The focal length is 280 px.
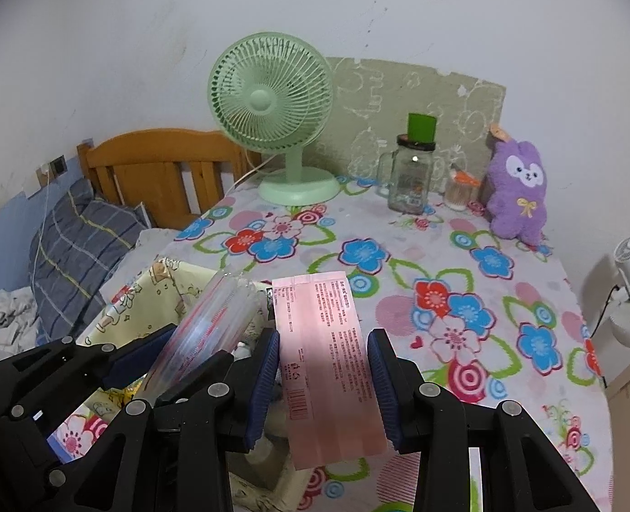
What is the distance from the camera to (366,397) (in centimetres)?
10.1

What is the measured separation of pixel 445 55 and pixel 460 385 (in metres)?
0.578

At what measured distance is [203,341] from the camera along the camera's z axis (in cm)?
13.3

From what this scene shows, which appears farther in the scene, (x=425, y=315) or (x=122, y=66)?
(x=122, y=66)

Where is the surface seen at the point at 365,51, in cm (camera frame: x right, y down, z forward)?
(10.2, -42.9, 46.4)

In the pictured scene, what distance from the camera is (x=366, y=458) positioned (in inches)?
7.42

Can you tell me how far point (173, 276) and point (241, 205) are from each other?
0.311 m

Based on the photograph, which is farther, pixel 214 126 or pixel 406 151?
pixel 214 126

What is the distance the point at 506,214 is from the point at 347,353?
0.479 meters

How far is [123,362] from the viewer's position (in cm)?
10.3

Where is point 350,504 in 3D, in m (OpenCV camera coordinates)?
(0.027, 0.196, 0.155)

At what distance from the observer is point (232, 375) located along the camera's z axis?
0.086 metres

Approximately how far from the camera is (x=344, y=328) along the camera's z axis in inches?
4.76

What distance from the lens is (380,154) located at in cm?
59.6

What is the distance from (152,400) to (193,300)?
0.155 m

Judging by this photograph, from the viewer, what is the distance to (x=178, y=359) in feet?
0.414

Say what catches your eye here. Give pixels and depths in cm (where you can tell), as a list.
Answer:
- flowered tablecloth [485, 309]: 31.5 cm
- clear packet [207, 323]

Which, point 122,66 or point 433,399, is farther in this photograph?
point 122,66
